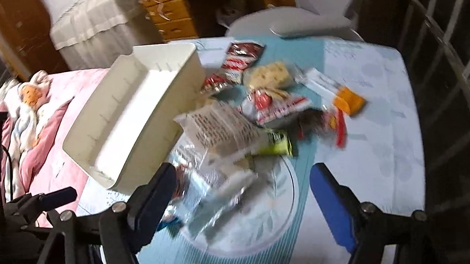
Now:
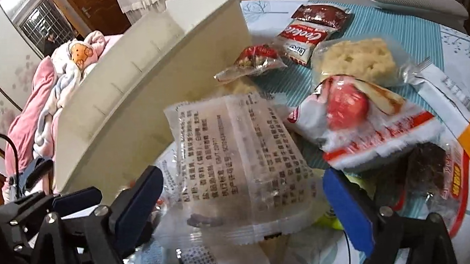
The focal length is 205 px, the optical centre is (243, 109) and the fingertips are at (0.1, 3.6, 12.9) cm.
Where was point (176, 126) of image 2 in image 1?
[187, 124]
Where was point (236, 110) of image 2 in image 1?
[216, 109]
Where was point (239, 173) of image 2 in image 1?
[228, 130]
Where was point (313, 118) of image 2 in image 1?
[249, 109]
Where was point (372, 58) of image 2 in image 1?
[276, 74]
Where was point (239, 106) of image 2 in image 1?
[217, 108]
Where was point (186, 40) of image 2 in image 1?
[174, 80]
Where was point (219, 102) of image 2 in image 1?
[207, 108]
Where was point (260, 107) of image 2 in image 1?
[226, 107]
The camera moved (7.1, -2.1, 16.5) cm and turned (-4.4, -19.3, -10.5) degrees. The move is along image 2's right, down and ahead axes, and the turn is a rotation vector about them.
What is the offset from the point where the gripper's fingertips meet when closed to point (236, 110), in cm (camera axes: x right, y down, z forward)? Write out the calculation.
In image 1: (216, 109)
Lens distortion: small
Corrected for the turn = (216, 109) rotated by (4.4, 19.3, 10.5) degrees = (287, 94)
Disparity in x = 287 − 236 = 51 px
Pixels from centre = 287 − 243 = 44 px
Depth = (focal length × move right − pixels from centre × move ahead) / disparity = (205 × 7.1 − 44 × 16.5) / 51 = (1455.5 − 726) / 51 = 729.5 / 51 = 14.3 cm
Right of the camera = (x − centre x) × depth / focal length = (236 − 243) × 14.3 / 205 = -0.5 cm
Down from the camera = (y − centre y) × depth / focal length = (110 − 109) × 14.3 / 205 = 0.1 cm
From the fingertips = (right, down, depth) − fingertips = (-0.5, 0.1, 14.3) − (0.1, 3.6, 12.9) = (-0.6, -3.5, 1.4) cm
Between the fingers? no
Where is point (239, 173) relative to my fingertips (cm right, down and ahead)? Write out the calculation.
In image 1: (228, 130)
Lens distortion: small
Corrected for the turn = (228, 130) rotated by (4.4, 19.3, 10.5) degrees = (296, 118)
Disparity in x = 296 − 239 = 57 px
Pixels from centre = 296 − 243 = 53 px
Depth = (focal length × move right − pixels from centre × move ahead) / disparity = (205 × 7.1 − 53 × 16.5) / 57 = (1455.5 − 874.5) / 57 = 581 / 57 = 10.2 cm
Right of the camera = (x − centre x) × depth / focal length = (239 − 243) × 10.2 / 205 = -0.2 cm
Down from the camera = (y − centre y) × depth / focal length = (173 − 109) × 10.2 / 205 = 3.2 cm
From the fingertips = (right, down, depth) − fingertips = (-0.2, 3.2, 10.2) − (0.1, 3.6, 12.9) = (-0.3, -0.4, -2.7) cm
Between the fingers? maybe
